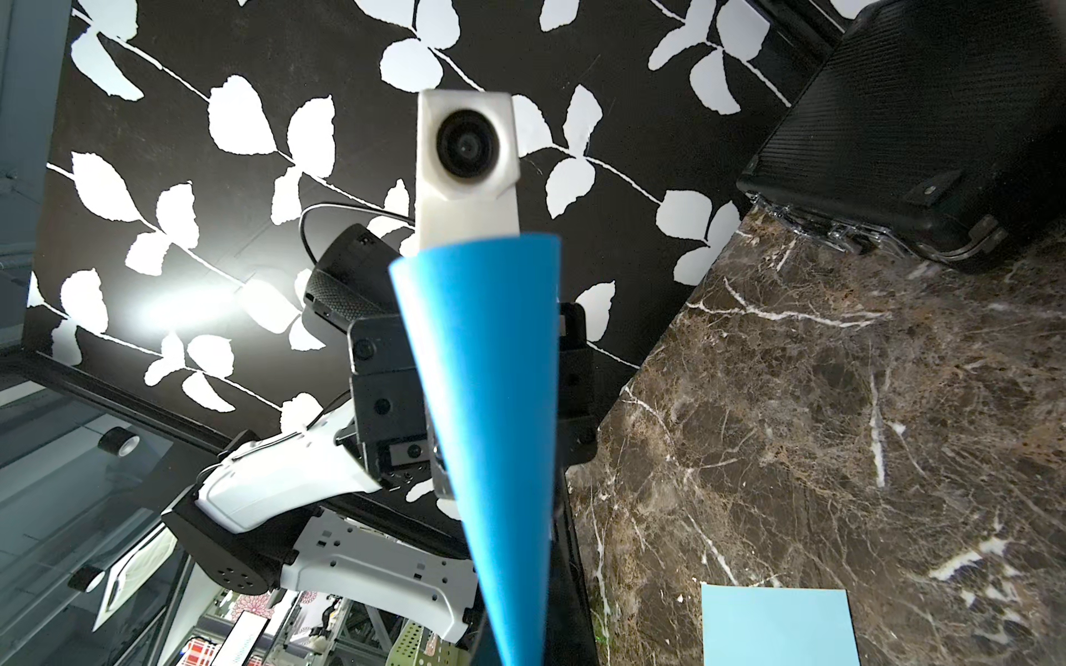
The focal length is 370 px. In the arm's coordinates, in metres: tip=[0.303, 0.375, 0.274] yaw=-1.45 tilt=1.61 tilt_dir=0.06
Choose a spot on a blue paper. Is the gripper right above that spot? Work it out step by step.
Blue paper: pixel (764, 625)
Going straight down, the gripper lands: below the picture
Offset right in the picture ≈ -0.078 m
Offset up in the picture ≈ 0.120 m
Picture right, in the arm's axes = (cos(yaw), sin(yaw)) = (cos(-1.45), sin(-1.45)) = (0.121, -0.993)
Picture up, in the arm's axes = (-sin(yaw), cos(yaw)) = (0.993, 0.121)
Move = offset right · picture right + offset up · picture up = -0.078 · (0.121, -0.993) + 0.120 · (0.993, 0.121) = (0.110, 0.092) m
Target = tip + move = (0.303, 0.375) + (0.110, 0.092) = (0.413, 0.467) m
Length of the move = √(0.110² + 0.092²) = 0.143 m
Lined up (within 0.02 m)? 0.143 ≥ 0.02, so no
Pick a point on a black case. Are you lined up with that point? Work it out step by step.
Black case: pixel (912, 158)
Going straight down, the gripper lands: below the picture
Offset right in the picture ≈ 0.240 m
Offset up in the picture ≈ 0.242 m
Picture right, in the arm's axes = (cos(yaw), sin(yaw)) = (cos(-1.45), sin(-1.45)) = (0.121, -0.993)
Picture up, in the arm's axes = (-sin(yaw), cos(yaw)) = (0.993, 0.121)
Move = offset right · picture right + offset up · picture up = 0.240 · (0.121, -0.993) + 0.242 · (0.993, 0.121) = (0.269, -0.209) m
Target = tip + move = (0.303, 0.375) + (0.269, -0.209) = (0.572, 0.166) m
Length of the move = √(0.269² + (-0.209)²) = 0.341 m
Lined up (within 0.02 m)? 0.341 ≥ 0.02, so no
